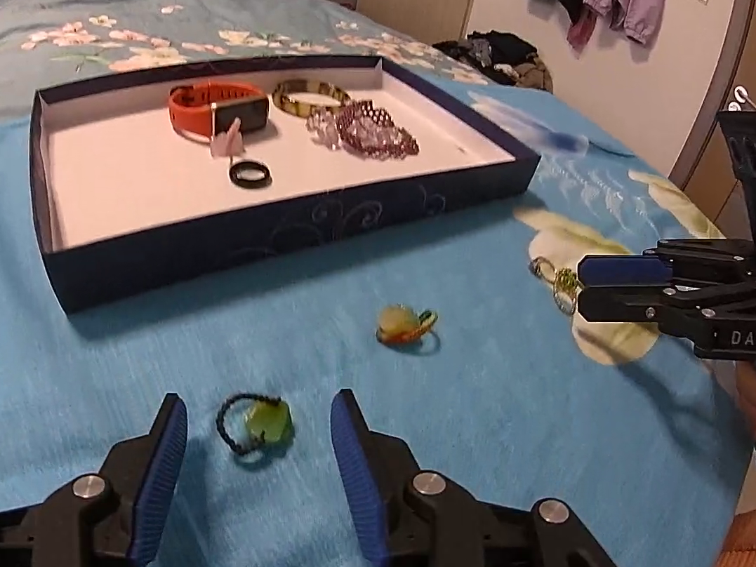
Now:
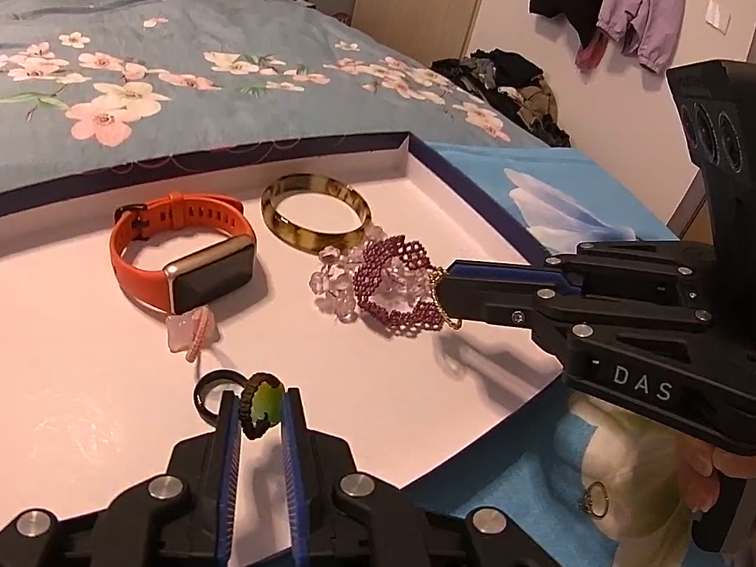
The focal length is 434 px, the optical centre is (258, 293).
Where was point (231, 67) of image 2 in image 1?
[243, 42]
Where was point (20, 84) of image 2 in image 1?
[66, 48]
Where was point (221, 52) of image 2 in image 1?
[233, 31]
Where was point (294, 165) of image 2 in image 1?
[295, 73]
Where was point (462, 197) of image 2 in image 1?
[422, 94]
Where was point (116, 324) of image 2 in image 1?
[174, 147]
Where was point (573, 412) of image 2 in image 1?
[518, 218]
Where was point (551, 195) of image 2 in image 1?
[510, 111]
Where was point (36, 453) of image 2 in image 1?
[118, 205]
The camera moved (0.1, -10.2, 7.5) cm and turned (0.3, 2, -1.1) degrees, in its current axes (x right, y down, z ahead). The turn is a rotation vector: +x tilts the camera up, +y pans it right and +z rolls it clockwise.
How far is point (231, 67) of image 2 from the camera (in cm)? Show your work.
Same point in image 1: (243, 42)
Lens distortion: too large to triangulate
Depth by eye ≈ 69.5 cm
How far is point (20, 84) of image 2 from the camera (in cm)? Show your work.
Same point in image 1: (66, 48)
Lens distortion: too large to triangulate
Depth by eye ≈ 42.2 cm
